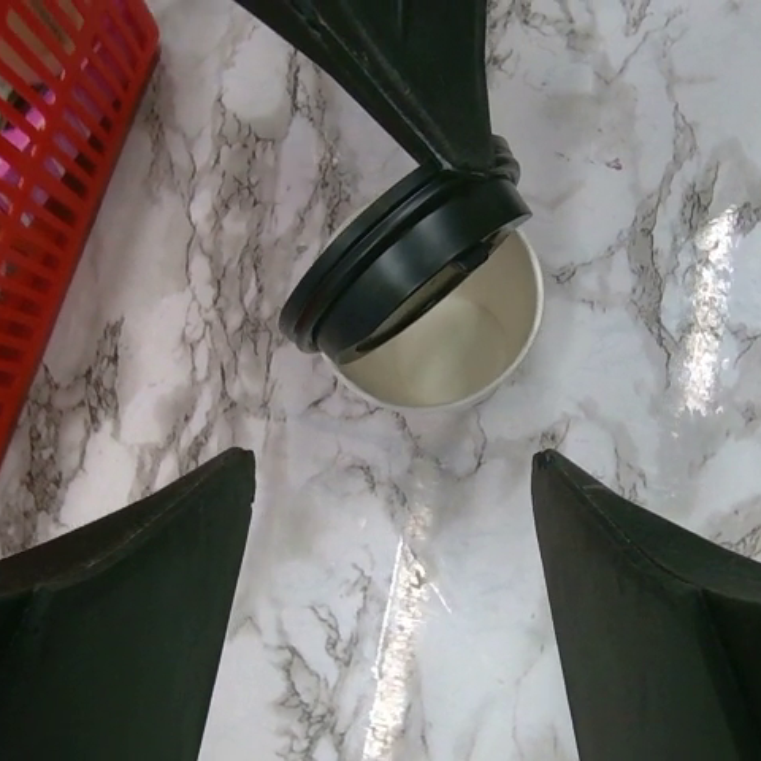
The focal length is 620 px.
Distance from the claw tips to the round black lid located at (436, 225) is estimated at 6.1 cm.
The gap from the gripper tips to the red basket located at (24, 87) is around 29.0 cm.
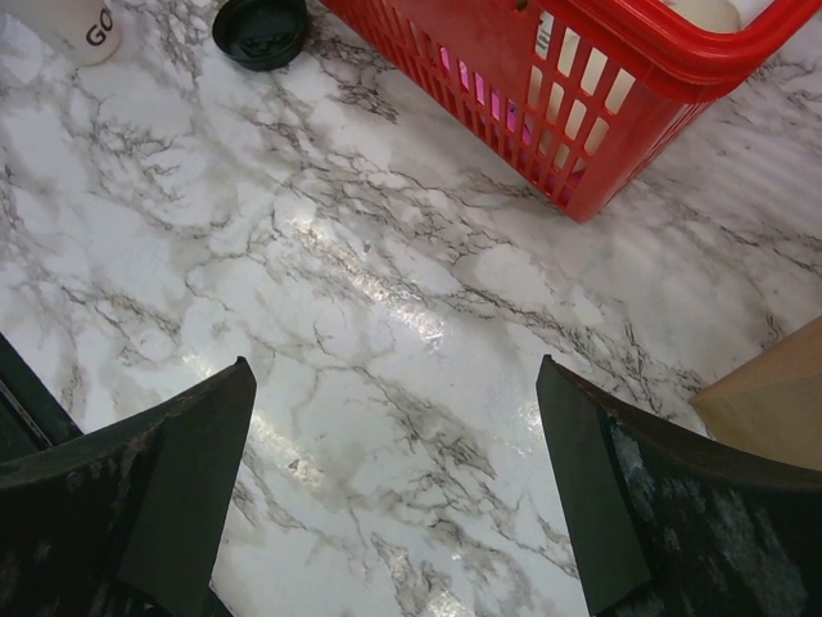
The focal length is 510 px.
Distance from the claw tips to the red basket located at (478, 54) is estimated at 23.9 cm.
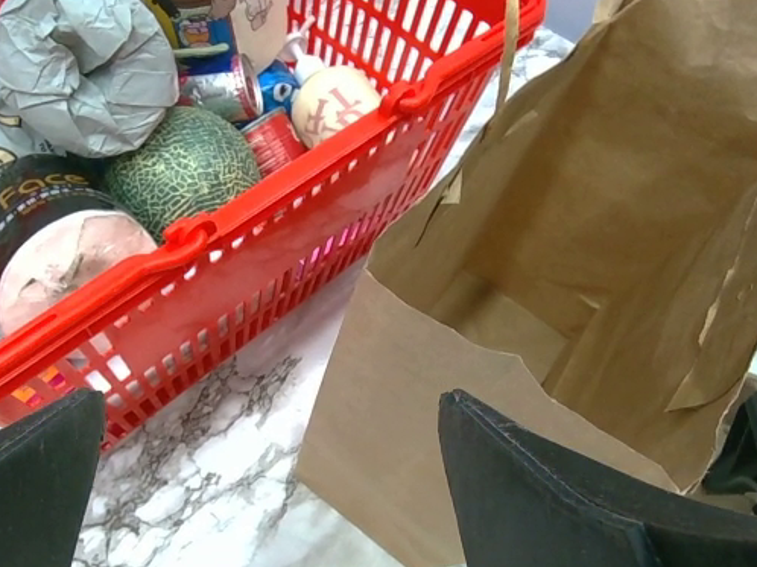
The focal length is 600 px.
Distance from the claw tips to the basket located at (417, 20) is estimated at 41.5 cm.
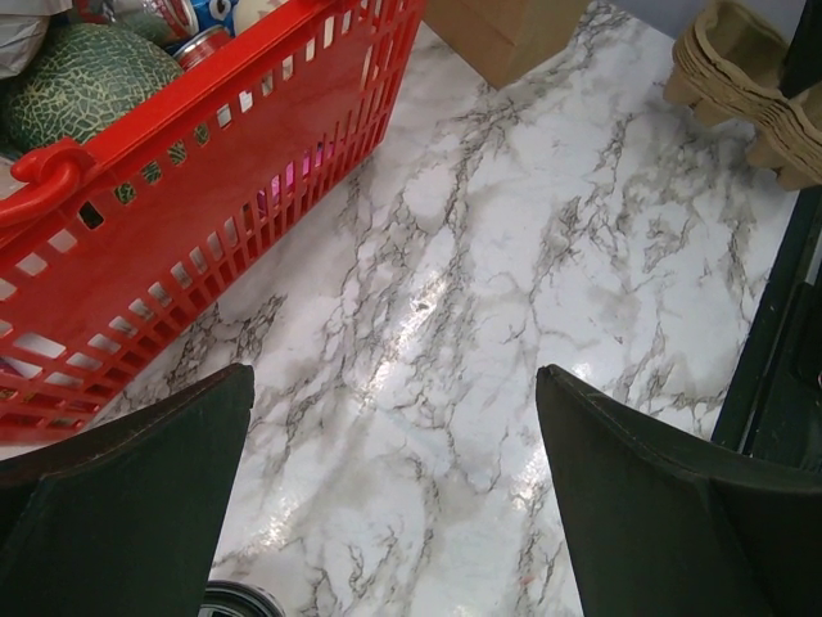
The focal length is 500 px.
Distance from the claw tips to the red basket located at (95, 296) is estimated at 20.0 cm.
